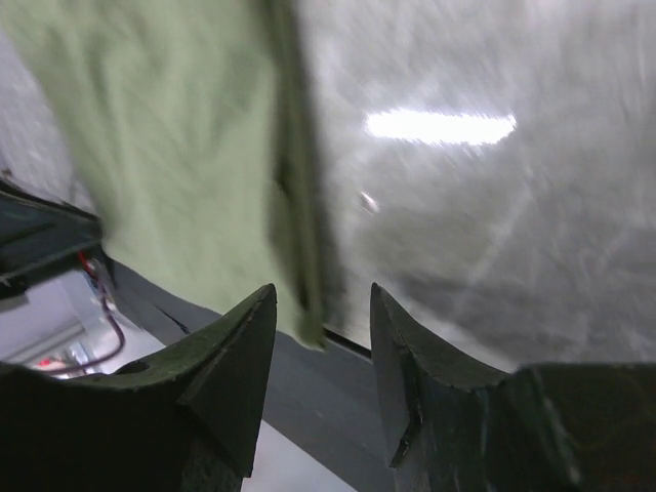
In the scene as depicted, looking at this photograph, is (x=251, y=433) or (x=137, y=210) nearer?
(x=251, y=433)

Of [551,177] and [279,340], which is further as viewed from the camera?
[279,340]

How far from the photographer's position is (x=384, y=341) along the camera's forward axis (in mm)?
102

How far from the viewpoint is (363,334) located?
0.589 ft

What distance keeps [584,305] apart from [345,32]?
0.10 m

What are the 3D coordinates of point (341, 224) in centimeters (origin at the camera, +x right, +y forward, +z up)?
(0.2, 15.9, 0.7)

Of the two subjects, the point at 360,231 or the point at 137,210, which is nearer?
the point at 360,231

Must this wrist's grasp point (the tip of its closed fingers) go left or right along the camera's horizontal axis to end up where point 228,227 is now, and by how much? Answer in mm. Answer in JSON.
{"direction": "left", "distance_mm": 46}

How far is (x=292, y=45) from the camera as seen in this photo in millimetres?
136

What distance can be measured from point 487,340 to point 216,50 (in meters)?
0.14

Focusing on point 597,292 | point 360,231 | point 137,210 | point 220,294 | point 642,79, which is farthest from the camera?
point 137,210

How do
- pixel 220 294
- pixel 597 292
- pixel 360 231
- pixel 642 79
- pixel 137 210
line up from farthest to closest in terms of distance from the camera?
1. pixel 137 210
2. pixel 220 294
3. pixel 360 231
4. pixel 597 292
5. pixel 642 79

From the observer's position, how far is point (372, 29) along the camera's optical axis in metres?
0.11

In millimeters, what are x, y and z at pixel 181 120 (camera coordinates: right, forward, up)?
(-71, 186, 57)

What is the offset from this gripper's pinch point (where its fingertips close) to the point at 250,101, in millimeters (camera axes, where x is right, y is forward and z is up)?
(-26, 0, 71)

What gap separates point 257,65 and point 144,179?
0.13m

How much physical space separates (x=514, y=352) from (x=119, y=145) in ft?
0.79

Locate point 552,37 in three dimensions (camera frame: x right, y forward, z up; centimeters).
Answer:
(4.7, 8.7, 4.5)

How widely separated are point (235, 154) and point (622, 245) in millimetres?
137

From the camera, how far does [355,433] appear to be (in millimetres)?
218

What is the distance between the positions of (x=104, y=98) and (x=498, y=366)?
251 mm

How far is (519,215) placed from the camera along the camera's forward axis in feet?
0.36

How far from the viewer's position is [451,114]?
110 mm

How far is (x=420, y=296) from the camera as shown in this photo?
147 mm

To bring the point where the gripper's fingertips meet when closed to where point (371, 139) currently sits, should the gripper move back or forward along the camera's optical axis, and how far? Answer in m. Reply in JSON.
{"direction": "back", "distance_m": 0.018}

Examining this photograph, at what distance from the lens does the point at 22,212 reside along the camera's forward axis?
0.946ft

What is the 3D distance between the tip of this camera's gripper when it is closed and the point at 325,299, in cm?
3.9
